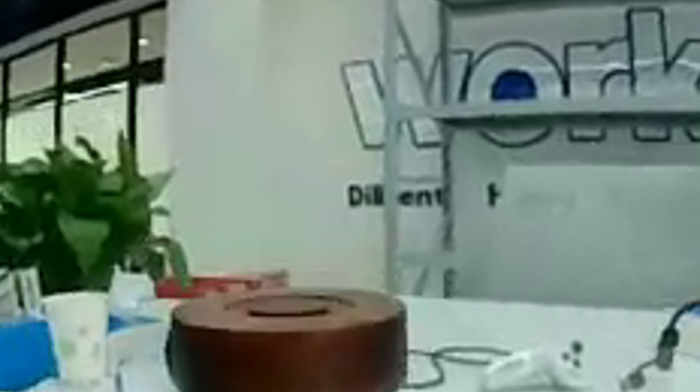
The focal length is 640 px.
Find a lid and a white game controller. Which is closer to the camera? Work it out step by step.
Lid: pixel (285, 348), depth ≈ 17.2 cm
White game controller: pixel (541, 369), depth ≈ 64.6 cm
Comparison: 17.2 < 64.6
Answer: lid
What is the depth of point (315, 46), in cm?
317.6
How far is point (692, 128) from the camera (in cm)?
235.4
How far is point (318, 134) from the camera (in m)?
3.203
